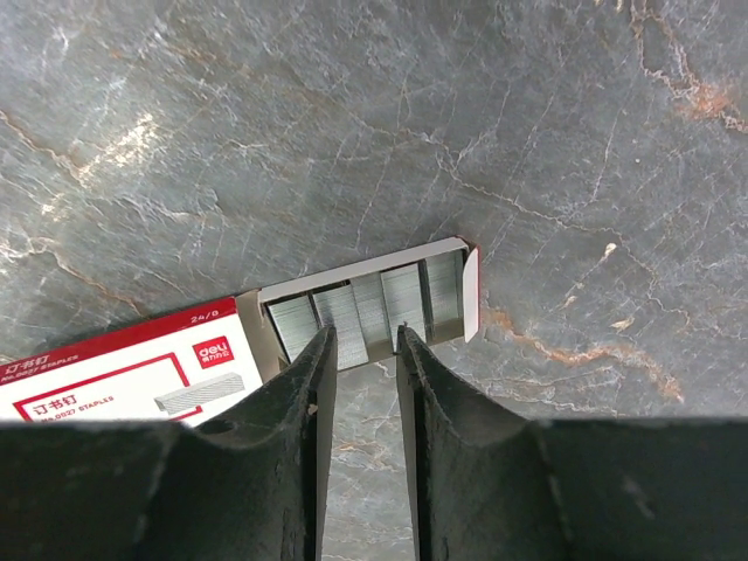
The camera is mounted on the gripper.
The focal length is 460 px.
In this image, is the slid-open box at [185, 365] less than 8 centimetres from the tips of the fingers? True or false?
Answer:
True.
